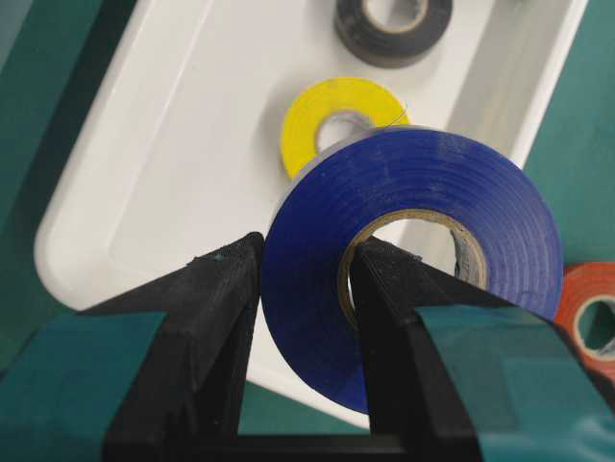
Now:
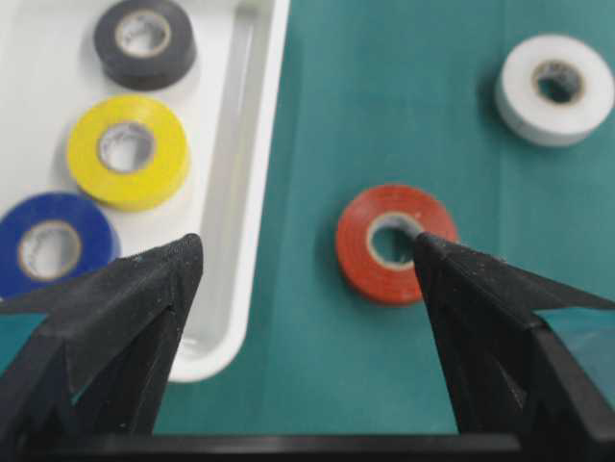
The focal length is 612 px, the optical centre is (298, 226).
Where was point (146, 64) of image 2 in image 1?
[389, 38]
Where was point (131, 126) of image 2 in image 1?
[353, 115]
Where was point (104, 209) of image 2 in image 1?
hidden
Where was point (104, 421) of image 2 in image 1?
on the gripper
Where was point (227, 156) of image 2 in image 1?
hidden
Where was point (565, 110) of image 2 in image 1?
out of view
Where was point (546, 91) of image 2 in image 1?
out of view
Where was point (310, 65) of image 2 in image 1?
[567, 83]
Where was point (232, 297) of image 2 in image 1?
hidden
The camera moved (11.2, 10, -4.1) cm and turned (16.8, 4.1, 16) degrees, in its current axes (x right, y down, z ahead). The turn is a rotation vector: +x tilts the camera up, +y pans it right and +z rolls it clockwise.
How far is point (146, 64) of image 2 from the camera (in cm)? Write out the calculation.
Match in image 1: (389, 38)
Lens distortion: small
Corrected for the turn = (389, 38) rotated by (-16.8, -4.1, -16) degrees = (314, 211)
Parallax in x = 314 - 146 = 168 px
Pixels from centre = 314 - 298 = 16 px
Depth = (focal length · move right - pixels from centre · move ahead) / parallax = (612 · 11.2 - 16 · (-4.1)) / 168 = (6854.4 - (-65.6)) / 168 = 6920 / 168 = 41.2 cm
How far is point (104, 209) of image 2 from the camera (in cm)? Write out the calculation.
Match in image 1: hidden, so can't triangulate
Depth by eye ≈ 39.4 cm
